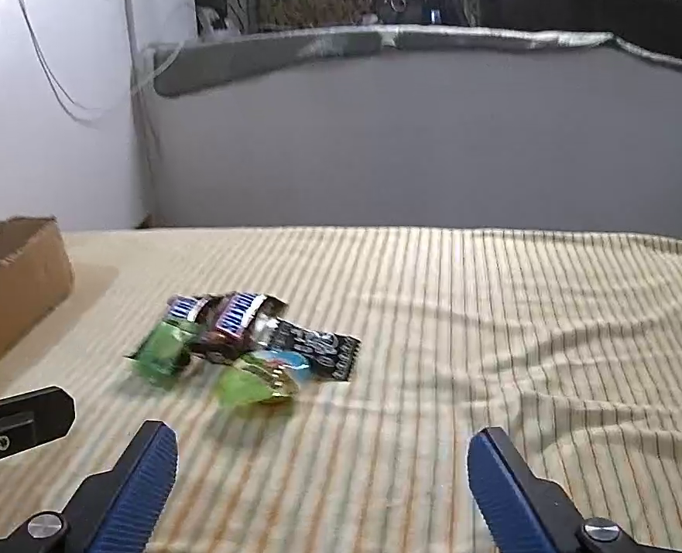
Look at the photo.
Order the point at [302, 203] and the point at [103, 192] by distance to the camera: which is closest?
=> The point at [103, 192] is nearer the lens.
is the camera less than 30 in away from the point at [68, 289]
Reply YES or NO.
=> YES
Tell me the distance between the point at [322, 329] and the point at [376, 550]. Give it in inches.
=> ~6.1 in
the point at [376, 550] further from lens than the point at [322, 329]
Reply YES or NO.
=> NO
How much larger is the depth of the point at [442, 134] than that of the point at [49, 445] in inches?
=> Around 22.1 in deeper.
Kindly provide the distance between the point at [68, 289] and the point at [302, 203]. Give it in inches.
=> Estimated: 21.8 in.
